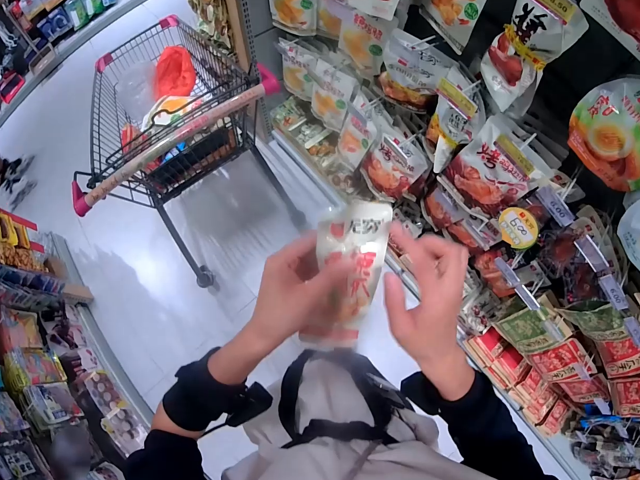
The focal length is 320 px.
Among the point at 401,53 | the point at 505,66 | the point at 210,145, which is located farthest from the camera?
the point at 210,145

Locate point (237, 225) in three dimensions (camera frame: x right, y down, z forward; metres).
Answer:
(-0.372, -0.066, 1.435)

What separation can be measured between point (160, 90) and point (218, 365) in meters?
1.17

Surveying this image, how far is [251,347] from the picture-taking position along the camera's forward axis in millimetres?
282

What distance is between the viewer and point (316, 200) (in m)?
1.48

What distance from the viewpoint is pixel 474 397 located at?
290mm

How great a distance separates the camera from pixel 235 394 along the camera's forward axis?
1.069 ft

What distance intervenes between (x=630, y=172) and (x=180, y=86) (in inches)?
54.09

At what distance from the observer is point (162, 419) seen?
30.2 centimetres

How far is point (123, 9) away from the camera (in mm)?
1473

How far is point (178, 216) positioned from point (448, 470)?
149.7 cm

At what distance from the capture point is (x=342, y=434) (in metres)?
0.37

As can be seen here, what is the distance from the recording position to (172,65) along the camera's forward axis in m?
1.04

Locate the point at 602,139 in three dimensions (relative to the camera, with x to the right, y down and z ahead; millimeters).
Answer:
(452, -170, 353)

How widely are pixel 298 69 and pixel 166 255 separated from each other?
1.02m

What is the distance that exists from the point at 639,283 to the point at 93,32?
2.89 meters

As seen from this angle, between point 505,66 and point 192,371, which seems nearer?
point 192,371

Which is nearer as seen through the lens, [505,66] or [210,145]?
[505,66]

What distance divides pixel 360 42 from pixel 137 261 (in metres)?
1.34

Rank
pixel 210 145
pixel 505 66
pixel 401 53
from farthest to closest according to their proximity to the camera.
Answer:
pixel 210 145 → pixel 401 53 → pixel 505 66

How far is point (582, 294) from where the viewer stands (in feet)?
1.89

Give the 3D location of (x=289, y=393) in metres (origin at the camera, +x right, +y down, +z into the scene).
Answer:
(-0.050, 0.234, 0.455)
